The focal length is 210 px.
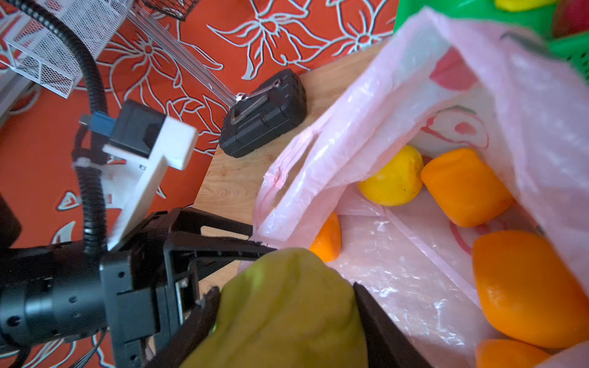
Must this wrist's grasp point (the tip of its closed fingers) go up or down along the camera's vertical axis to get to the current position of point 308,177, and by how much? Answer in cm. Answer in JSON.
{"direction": "up", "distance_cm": 5.1}

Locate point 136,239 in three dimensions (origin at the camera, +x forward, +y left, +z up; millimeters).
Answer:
(137, 101, -39)

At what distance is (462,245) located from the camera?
0.223 metres

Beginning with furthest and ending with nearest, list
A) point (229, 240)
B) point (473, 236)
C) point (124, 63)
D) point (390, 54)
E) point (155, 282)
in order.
1. point (124, 63)
2. point (473, 236)
3. point (229, 240)
4. point (155, 282)
5. point (390, 54)

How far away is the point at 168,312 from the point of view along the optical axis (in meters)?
0.121

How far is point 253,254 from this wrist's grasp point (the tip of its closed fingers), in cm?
6.4

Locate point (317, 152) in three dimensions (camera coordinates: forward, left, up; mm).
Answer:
(128, -18, 15)

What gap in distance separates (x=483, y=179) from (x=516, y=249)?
0.056 meters

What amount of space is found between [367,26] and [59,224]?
0.805 m

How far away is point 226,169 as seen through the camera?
0.611 metres

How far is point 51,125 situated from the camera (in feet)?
1.514

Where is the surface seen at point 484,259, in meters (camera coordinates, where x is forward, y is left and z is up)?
(0.170, -0.162, -0.063)

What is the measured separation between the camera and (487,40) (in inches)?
2.98

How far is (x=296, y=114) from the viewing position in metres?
0.454

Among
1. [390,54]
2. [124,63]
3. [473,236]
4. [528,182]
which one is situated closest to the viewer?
[528,182]

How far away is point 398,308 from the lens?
235 millimetres

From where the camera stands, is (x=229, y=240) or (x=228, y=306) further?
(x=229, y=240)

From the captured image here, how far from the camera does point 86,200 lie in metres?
0.126

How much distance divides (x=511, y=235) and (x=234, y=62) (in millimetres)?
703

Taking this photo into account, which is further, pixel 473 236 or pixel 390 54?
pixel 473 236

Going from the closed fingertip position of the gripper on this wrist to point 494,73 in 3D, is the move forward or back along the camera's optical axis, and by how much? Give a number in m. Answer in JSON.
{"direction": "back", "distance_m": 0.020}

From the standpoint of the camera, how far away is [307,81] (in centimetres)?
54.0

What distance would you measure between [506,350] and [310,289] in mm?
180

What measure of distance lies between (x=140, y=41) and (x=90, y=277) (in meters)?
0.693

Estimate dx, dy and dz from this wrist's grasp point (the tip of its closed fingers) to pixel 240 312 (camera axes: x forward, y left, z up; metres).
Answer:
(-0.019, 0.016, 0.004)

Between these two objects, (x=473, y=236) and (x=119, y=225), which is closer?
(x=119, y=225)

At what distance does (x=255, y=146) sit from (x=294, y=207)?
0.407 m
